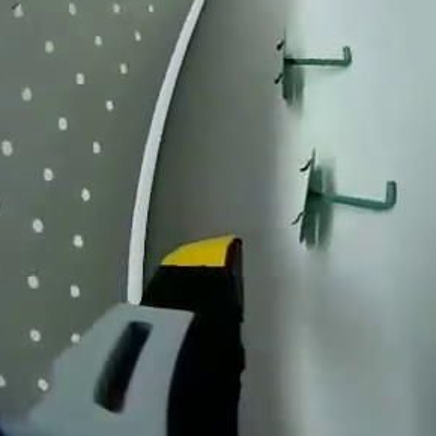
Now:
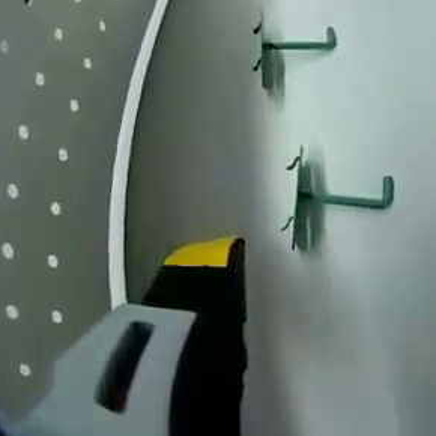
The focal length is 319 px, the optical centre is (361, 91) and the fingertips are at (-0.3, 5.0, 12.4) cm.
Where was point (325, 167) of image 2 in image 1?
[336, 170]
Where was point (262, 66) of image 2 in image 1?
[283, 80]
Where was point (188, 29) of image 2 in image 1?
[215, 46]
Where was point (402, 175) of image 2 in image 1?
[406, 180]
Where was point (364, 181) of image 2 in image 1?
[372, 186]
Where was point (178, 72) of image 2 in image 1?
[205, 85]
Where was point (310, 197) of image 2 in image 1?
[319, 196]
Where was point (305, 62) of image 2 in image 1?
[323, 76]
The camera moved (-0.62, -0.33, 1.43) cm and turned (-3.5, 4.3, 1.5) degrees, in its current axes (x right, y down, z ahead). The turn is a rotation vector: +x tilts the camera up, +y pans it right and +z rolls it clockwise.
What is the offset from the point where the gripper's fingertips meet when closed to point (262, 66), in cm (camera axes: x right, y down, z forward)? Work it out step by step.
Same point in image 1: (283, 80)
Lens distortion: small
With the camera's turn undone = (283, 80) rotated by (3.5, -4.3, -1.5) degrees = (256, 62)
Parallax in x = 256 - 262 = -6 px, too small to triangulate
Depth by eye: about 16.4 cm
Right of the camera: about -5.3 cm
Down from the camera: about -1.3 cm
Offset = (right, down, depth) - fingertips = (-5.3, -1.3, 16.4) - (-0.3, 5.0, 12.4) = (-5.0, -6.3, 4.0) cm
If I closed now, would that point be between the fingertips? no
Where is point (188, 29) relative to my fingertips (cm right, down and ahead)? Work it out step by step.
Same point in image 1: (215, 46)
Lens distortion: too large to triangulate
Depth by eye: about 19.3 cm
Right of the camera: about -11.9 cm
Down from the camera: about -4.2 cm
Offset = (right, down, depth) - fingertips = (-11.9, -4.2, 19.3) - (-0.3, 5.0, 12.4) = (-11.6, -9.2, 6.9) cm
If I closed now, would that point be between the fingertips? no
